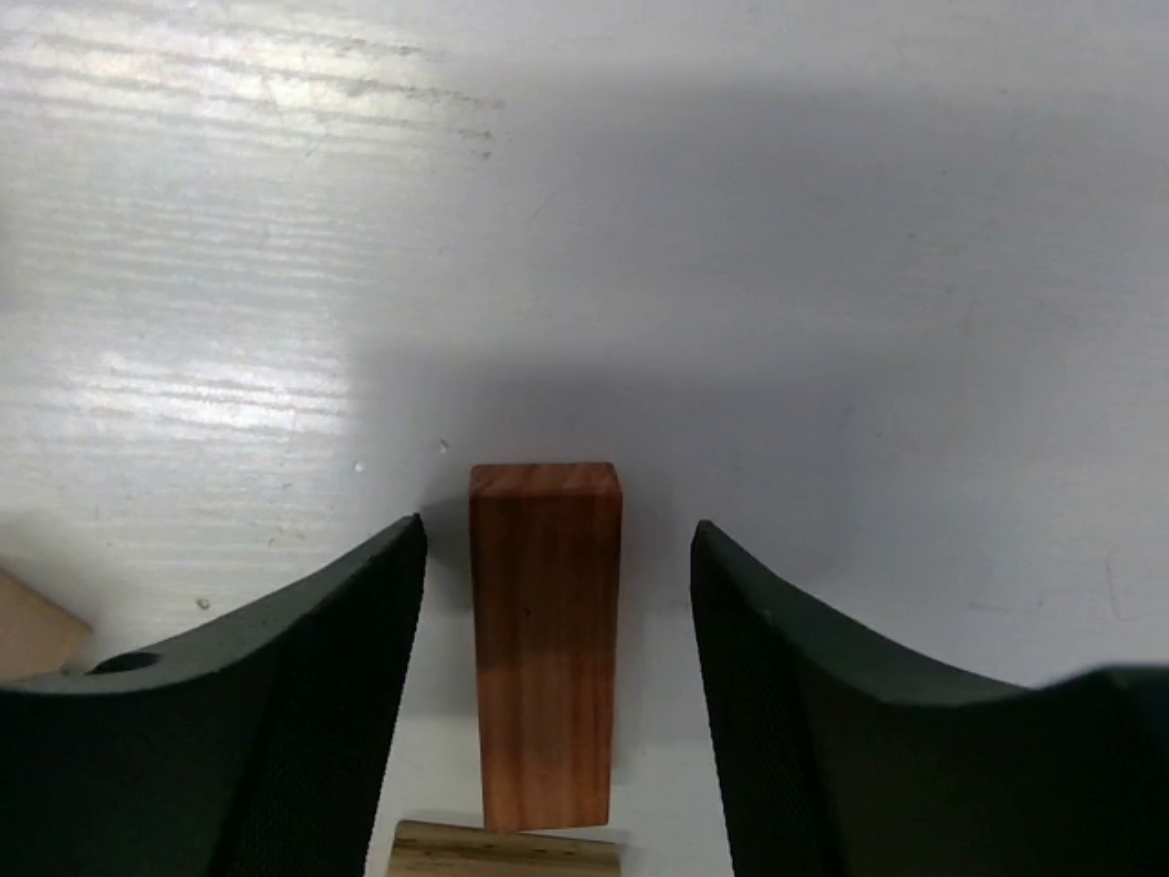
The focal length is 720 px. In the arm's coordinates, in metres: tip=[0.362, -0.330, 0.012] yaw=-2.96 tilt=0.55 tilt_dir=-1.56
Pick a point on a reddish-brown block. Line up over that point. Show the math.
Reddish-brown block: at (545, 638)
Going straight down, the gripper lands at: (553, 528)
Gap right in the image ≈ -0.002 m
Gap up in the image ≈ -0.019 m
Image right, in the arm's axes = (cos(yaw), sin(yaw)) = (cos(-2.96), sin(-2.96)) = (-0.984, -0.181)
Image up, in the arm's axes = (-sin(yaw), cos(yaw)) = (0.181, -0.984)
Move = gap right × image right + gap up × image up = -0.002 × (-0.984, -0.181) + (-0.019) × (0.181, -0.984) = (-0.001, 0.019) m
Target = tip + move = (0.362, -0.330) + (-0.001, 0.019) = (0.361, -0.311) m
Length of the move = √((-0.001)² + 0.019²) = 0.019 m
Lined up to begin with (within 0.02 m)? 0.019 < 0.02, so yes
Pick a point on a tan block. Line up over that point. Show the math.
Tan block: at (503, 850)
Going straight down, the gripper lands at: (553, 528)
Gap right in the image ≈ -0.013 m
Gap up in the image ≈ -0.091 m
Image right, in the arm's axes = (cos(yaw), sin(yaw)) = (cos(-2.96), sin(-2.96)) = (-0.984, -0.181)
Image up, in the arm's axes = (-sin(yaw), cos(yaw)) = (0.181, -0.984)
Move = gap right × image right + gap up × image up = -0.013 × (-0.984, -0.181) + (-0.091) × (0.181, -0.984) = (-0.004, 0.092) m
Target = tip + move = (0.362, -0.330) + (-0.004, 0.092) = (0.358, -0.238) m
Length of the move = √((-0.004)² + 0.092²) = 0.092 m
Lined up to begin with (within 0.02 m)? 0.092 ≥ 0.02, so no
